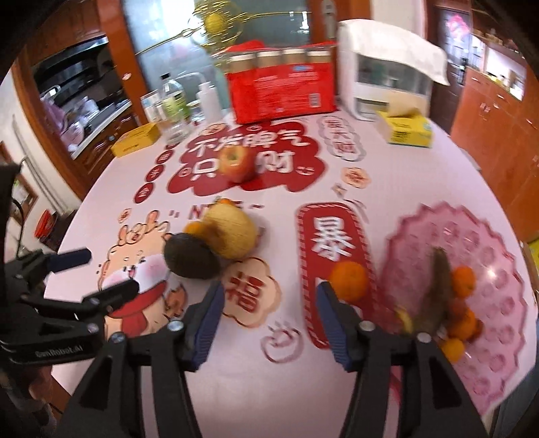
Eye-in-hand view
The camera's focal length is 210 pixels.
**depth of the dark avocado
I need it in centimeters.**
23 centimetres from the camera.

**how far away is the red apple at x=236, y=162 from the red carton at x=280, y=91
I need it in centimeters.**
I get 27 centimetres.

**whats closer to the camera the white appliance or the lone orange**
The lone orange is closer.

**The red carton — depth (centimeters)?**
I'd estimate 43 centimetres.

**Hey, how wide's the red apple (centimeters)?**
About 7 centimetres.

